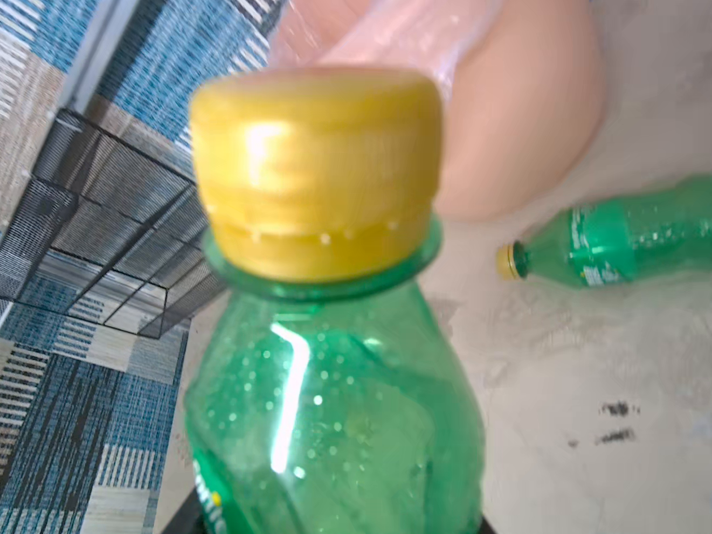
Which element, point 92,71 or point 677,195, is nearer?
point 677,195

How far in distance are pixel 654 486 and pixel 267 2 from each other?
21.91 inches

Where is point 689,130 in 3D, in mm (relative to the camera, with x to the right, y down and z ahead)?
(271, -104, 327)

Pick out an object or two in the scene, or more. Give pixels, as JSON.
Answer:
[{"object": "yellow cap", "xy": [318, 179]}]

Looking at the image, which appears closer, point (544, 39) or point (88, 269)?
point (544, 39)

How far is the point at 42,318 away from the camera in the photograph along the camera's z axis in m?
0.678

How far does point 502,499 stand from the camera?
298 mm

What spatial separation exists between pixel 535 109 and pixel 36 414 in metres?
0.871

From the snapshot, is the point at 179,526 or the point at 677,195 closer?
the point at 179,526

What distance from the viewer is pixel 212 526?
66 millimetres

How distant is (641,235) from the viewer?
0.876ft

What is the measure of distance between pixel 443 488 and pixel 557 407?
0.945ft

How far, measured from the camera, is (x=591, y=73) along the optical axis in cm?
33.1

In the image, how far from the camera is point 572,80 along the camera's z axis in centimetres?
31.1

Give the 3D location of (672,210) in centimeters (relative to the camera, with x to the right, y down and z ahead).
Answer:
(20.6, -3.4, 25.9)

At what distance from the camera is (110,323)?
2.512 ft

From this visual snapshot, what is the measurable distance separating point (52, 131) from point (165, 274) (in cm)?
35.3

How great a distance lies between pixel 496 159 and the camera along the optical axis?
32.2cm
